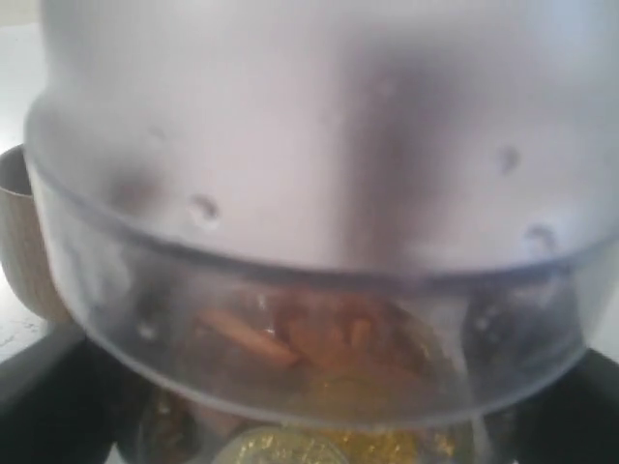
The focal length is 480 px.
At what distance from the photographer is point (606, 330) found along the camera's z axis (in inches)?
9.15

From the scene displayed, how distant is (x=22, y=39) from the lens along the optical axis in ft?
1.928

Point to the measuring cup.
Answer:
(319, 221)

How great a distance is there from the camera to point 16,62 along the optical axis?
51.5cm

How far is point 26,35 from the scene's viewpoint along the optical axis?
601 millimetres
